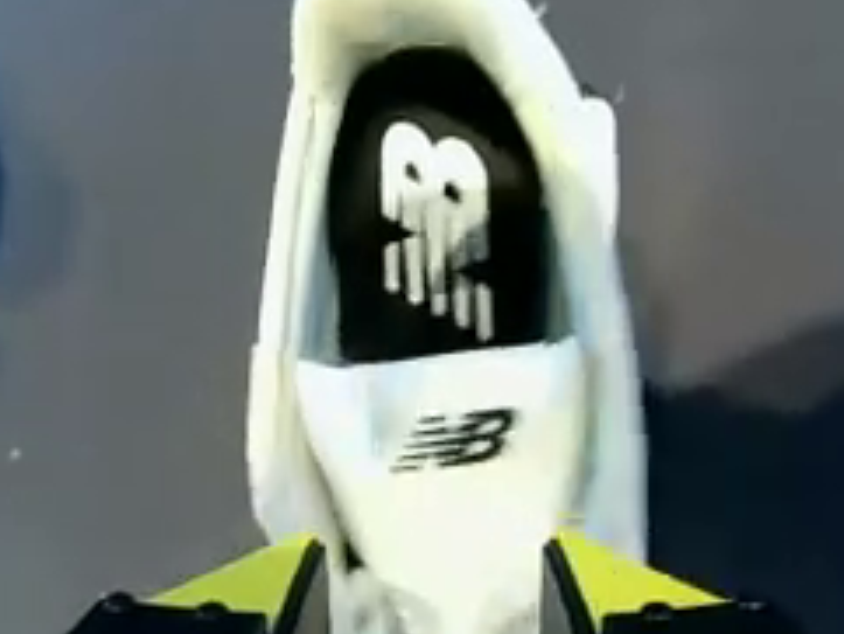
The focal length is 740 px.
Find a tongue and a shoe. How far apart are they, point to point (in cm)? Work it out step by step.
Tongue: pixel (450, 457), depth ≈ 13.9 cm
Shoe: pixel (439, 362), depth ≈ 13.6 cm
Difference in the image plane ≈ 1.9 cm
Depth difference = 13.9 - 13.6 = 0.3 cm
Straight-line distance = √(difference in the image plane² + depth difference²) = √(1.9² + 0.3²) = 1.9 cm
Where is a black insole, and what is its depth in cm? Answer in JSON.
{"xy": [432, 169], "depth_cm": 20.4}
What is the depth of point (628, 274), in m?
0.234
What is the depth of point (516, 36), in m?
0.137
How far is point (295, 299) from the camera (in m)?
0.165
